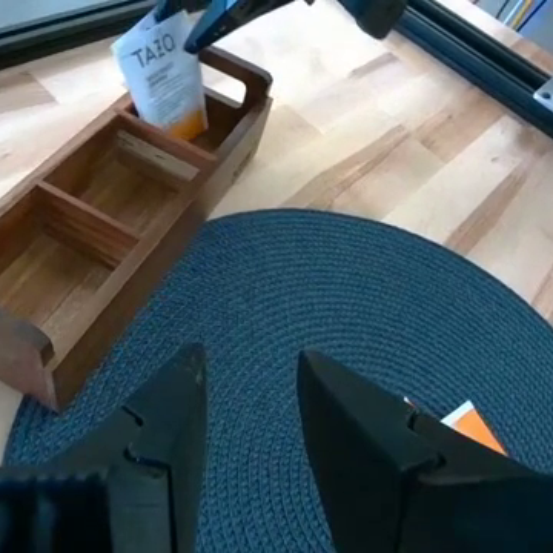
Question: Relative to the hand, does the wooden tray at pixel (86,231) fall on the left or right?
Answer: Left.

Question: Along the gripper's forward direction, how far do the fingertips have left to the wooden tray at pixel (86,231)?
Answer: Approximately 16.7 cm.

